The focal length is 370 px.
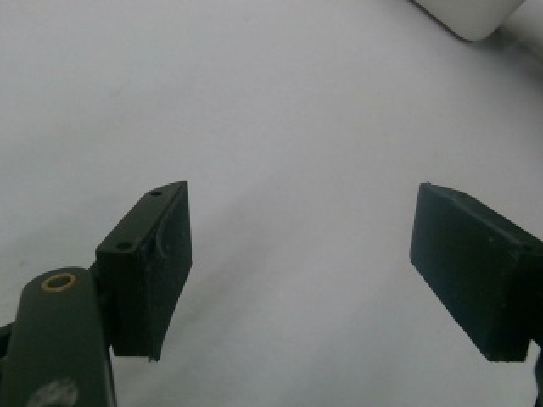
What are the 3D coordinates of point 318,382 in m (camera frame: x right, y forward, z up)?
(0.018, 0.143, -0.070)

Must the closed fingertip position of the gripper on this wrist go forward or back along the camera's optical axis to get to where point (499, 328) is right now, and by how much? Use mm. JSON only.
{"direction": "back", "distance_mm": 35}

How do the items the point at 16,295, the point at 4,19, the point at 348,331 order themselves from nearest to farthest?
the point at 16,295, the point at 348,331, the point at 4,19

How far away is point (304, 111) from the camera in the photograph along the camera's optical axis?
212 mm

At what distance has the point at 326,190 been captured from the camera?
7.48 inches

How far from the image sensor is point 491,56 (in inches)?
12.26

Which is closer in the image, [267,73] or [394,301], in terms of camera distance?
[394,301]

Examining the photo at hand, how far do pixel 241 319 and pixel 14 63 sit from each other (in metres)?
0.157

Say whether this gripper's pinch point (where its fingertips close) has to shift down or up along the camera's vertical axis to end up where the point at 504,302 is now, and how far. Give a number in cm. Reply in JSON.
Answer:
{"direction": "down", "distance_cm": 1.8}

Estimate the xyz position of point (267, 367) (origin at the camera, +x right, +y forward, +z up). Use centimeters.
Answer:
(-0.2, 14.0, -6.3)

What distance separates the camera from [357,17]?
0.276 m

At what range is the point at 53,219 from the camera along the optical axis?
14.1 centimetres

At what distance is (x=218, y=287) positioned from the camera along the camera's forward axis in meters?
0.149

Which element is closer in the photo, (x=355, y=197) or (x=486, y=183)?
(x=355, y=197)

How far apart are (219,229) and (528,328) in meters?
0.114

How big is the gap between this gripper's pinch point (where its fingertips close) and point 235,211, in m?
0.061

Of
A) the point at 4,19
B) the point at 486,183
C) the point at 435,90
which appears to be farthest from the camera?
the point at 435,90

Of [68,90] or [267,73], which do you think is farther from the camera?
[267,73]

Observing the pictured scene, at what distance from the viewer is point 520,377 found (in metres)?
0.175

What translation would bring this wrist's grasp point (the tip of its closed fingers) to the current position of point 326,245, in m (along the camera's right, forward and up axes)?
(0.018, 0.063, -0.018)

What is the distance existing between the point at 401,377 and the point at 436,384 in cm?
1.8

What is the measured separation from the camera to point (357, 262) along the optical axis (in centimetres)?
17.5

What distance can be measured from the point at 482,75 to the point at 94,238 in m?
0.304

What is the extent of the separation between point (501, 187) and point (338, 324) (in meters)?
0.154

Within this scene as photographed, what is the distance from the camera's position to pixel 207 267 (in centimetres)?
15.1

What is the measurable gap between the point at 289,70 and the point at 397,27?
12.2cm

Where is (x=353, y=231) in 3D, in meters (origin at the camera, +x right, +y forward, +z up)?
(0.041, 0.183, -0.014)
